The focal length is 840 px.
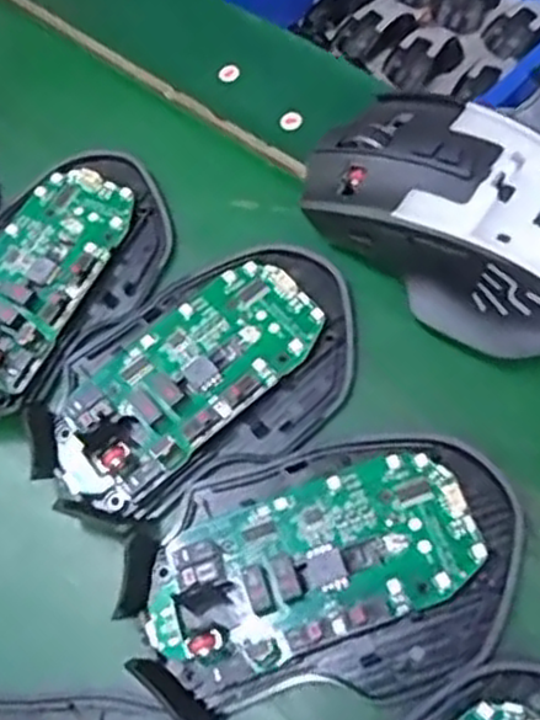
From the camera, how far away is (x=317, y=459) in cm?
26.9

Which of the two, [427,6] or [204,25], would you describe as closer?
[204,25]

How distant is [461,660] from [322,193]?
154 mm

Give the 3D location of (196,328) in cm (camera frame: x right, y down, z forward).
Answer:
(-2.6, -1.2, 28.9)

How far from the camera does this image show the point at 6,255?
1.033ft

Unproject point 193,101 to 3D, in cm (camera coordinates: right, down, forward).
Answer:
(-3.2, -10.8, 34.3)

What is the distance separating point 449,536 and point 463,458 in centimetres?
2.5

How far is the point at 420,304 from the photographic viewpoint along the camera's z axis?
0.279 m

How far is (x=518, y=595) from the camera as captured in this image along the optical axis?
0.242 meters

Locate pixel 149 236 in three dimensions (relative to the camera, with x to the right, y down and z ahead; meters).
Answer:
(-0.046, -0.047, 0.314)

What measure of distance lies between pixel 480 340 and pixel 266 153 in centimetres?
11.6

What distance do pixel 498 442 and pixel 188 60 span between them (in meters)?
0.204

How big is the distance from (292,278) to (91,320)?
7.5 cm

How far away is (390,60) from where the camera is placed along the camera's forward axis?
104.5cm

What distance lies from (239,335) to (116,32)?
0.542 feet

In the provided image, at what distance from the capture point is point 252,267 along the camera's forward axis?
295 mm

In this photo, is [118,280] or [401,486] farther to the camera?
[118,280]

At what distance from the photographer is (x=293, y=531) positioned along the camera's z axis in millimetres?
255

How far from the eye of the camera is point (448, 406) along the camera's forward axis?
0.274 m

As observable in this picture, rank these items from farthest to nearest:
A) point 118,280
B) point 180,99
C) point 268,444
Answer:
point 180,99
point 118,280
point 268,444

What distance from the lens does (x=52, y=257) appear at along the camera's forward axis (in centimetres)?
31.0

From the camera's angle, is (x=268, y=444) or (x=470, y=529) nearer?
(x=470, y=529)

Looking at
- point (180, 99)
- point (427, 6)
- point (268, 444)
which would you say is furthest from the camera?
point (427, 6)
